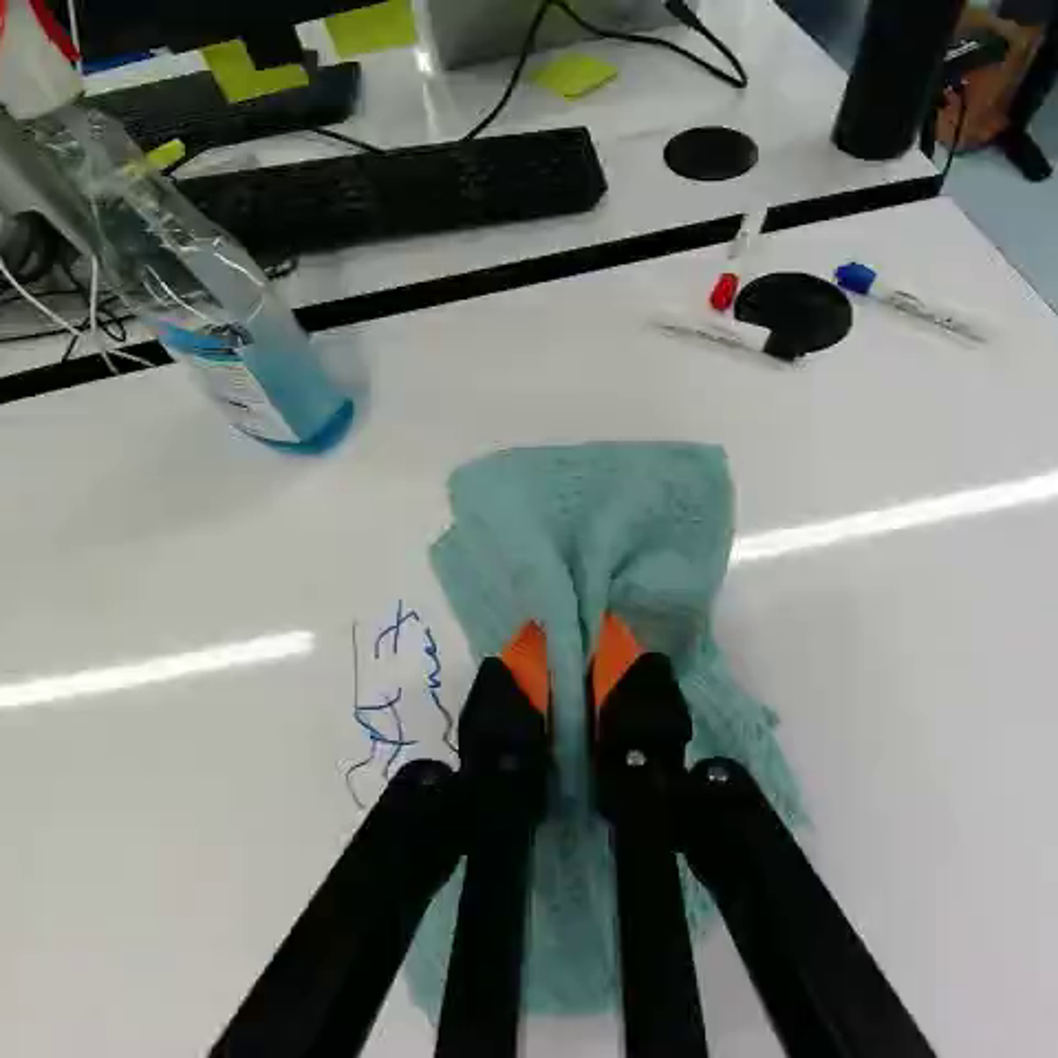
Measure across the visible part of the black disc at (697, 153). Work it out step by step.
Actual size ≈ 8.8 cm
Opposite edges: (664, 153), (757, 153)
Apparent size = 757 - 664 = 93 px
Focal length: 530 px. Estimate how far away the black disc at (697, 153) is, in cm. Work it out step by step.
Distance from the camera = focal length × actual size / apparent size = 530 × 8.8 / 93 = 50.2 cm
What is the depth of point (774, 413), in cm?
37.7
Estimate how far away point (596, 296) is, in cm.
44.2
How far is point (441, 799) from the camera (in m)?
0.120
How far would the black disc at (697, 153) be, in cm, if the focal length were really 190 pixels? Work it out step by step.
Distance from the camera = focal length × actual size / apparent size = 190 × 8.8 / 93 = 18.0 cm
